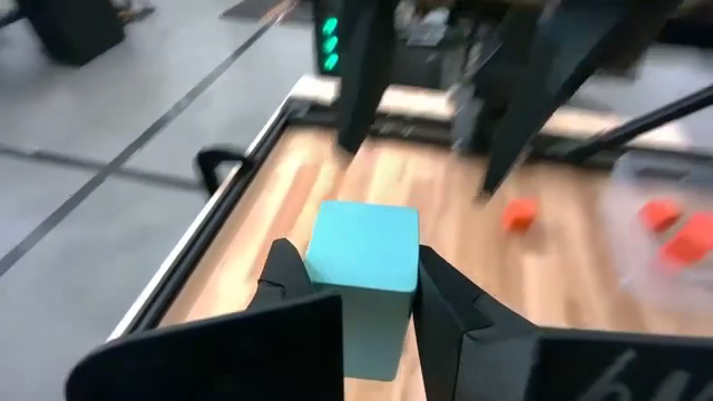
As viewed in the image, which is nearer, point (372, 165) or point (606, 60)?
point (606, 60)

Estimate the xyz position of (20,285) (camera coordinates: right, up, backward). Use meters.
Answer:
(-1.340, -0.325, -1.415)

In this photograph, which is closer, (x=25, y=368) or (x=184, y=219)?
(x=25, y=368)

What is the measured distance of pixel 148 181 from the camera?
72.76 inches

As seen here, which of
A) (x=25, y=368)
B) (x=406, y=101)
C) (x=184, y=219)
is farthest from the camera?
(x=184, y=219)

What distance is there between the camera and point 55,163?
1.939m

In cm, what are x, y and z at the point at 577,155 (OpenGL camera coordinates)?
(36.2, 8.0, -59.2)

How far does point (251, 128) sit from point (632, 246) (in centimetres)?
207.8

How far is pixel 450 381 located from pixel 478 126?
599mm

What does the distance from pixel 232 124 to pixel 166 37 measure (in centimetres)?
162.3

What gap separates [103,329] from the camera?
1.290 metres

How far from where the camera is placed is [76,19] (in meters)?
2.644

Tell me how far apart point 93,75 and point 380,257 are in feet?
11.096

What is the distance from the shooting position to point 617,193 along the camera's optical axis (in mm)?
495

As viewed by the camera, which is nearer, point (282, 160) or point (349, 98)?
point (349, 98)

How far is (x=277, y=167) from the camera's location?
0.596 meters

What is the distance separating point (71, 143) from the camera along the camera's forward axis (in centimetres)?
207.0

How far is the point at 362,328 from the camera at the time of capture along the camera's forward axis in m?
0.103

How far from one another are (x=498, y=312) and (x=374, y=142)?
1.959 ft

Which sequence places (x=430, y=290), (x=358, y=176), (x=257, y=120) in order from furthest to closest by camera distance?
(x=257, y=120), (x=358, y=176), (x=430, y=290)

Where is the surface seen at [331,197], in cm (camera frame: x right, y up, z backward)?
(-4.2, 0.9, -54.9)

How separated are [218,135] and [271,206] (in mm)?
1793

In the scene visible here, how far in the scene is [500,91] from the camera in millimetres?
525
